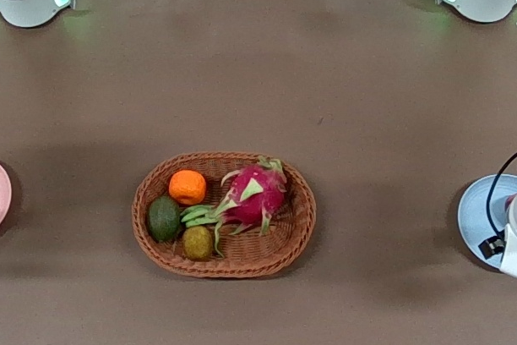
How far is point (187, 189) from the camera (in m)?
1.062
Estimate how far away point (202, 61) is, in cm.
125.3
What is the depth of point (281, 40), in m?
1.258
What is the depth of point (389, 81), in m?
1.227
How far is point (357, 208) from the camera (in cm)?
112.3
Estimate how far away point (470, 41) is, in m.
1.262
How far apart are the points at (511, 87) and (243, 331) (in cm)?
77.8
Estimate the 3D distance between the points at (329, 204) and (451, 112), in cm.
34.0
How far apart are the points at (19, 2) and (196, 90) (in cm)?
43.9
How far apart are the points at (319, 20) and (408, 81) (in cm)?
24.9
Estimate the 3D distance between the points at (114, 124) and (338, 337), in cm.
64.2
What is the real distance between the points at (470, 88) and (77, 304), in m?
0.937
